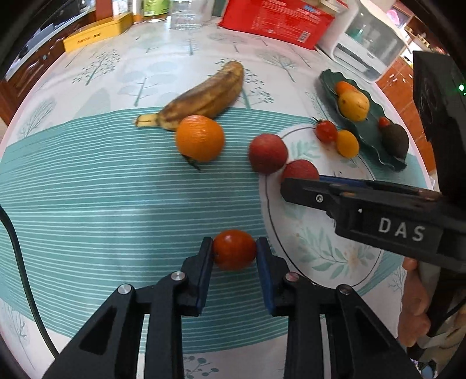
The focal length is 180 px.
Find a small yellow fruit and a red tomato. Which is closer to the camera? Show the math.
Small yellow fruit: pixel (347, 142), depth ≈ 17.9 cm
Red tomato: pixel (233, 246), depth ≈ 10.8 cm
Depths: 10.8 < 17.9
Answer: red tomato
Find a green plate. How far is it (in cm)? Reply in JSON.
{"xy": [366, 131], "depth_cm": 23.6}
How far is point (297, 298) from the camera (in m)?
0.062
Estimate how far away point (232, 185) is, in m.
0.150
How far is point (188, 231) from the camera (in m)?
0.129
